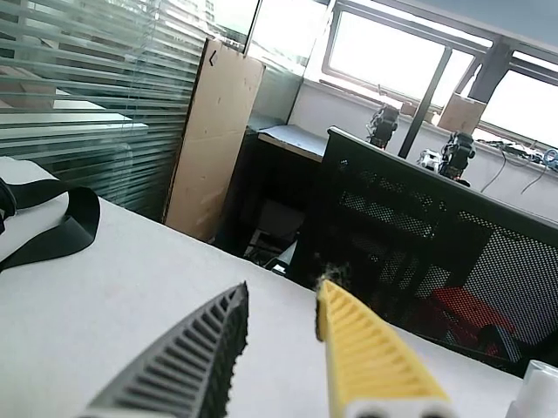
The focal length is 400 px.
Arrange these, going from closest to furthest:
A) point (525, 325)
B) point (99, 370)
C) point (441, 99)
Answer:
point (99, 370), point (525, 325), point (441, 99)

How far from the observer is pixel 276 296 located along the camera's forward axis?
17.34 inches

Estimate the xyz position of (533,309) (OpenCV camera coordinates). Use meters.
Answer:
(0.410, 0.163, 0.621)

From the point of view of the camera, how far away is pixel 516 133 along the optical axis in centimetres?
178.5

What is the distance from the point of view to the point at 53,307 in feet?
1.052

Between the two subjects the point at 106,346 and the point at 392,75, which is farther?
the point at 392,75

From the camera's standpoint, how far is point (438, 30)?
1617mm

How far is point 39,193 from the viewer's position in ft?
1.377

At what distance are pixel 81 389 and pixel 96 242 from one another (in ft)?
0.584

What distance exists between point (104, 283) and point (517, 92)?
1941 mm

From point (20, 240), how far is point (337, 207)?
1.438ft

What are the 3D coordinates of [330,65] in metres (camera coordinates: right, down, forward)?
(0.280, -0.688, 1.930)

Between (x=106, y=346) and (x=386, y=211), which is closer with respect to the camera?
(x=106, y=346)

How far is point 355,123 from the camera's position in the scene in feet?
6.336

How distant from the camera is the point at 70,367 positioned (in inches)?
10.98

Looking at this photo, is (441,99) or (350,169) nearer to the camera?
(350,169)

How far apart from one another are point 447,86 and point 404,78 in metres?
0.200

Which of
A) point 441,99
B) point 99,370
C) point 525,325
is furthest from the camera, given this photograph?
point 441,99

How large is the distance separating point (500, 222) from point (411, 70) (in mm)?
1453

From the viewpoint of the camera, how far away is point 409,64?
1837mm

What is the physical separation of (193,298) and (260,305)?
7.2 cm

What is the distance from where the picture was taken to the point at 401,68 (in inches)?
72.94

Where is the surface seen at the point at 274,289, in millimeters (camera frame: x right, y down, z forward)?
(2, 95, 449)
